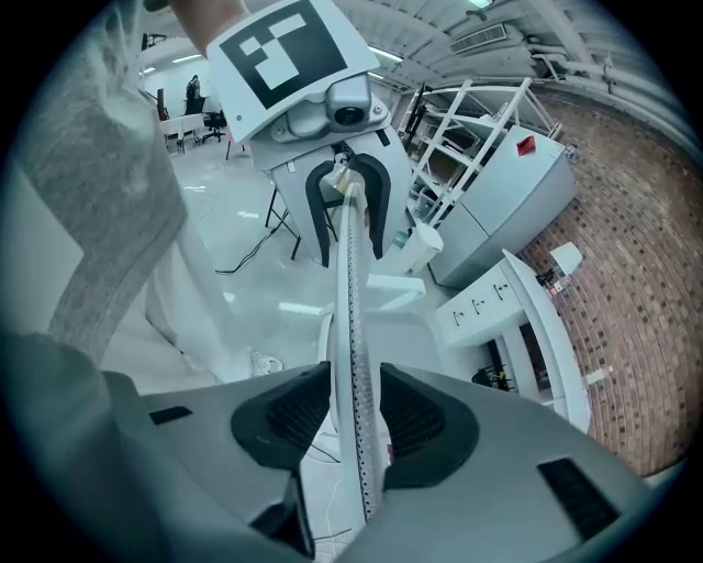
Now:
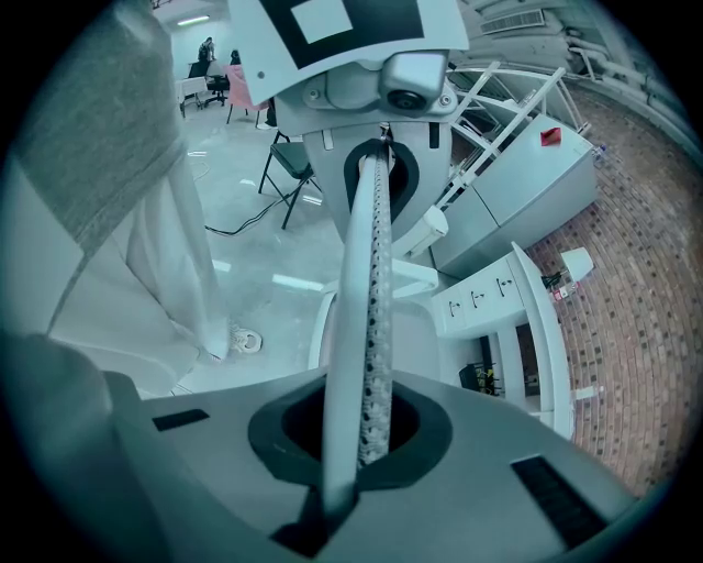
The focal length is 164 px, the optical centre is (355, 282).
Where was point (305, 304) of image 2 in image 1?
[320, 327]
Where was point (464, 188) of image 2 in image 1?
[453, 205]
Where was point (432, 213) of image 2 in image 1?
[425, 232]
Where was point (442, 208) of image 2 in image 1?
[434, 226]
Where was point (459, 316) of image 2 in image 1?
[464, 324]
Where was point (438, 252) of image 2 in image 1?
[437, 267]
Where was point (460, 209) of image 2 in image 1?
[452, 225]
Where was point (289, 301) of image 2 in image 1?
[305, 327]
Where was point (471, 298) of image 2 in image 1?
[473, 306]
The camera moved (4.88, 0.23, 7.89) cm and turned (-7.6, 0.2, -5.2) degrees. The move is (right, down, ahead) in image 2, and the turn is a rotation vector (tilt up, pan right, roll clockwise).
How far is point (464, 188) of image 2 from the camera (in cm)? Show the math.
In image 1: (453, 205)
Lens distortion: too large to triangulate
Estimated depth ≈ 121.9 cm
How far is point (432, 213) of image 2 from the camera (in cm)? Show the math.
In image 1: (425, 232)
Lens distortion: too large to triangulate
Estimated depth ≈ 112.6 cm
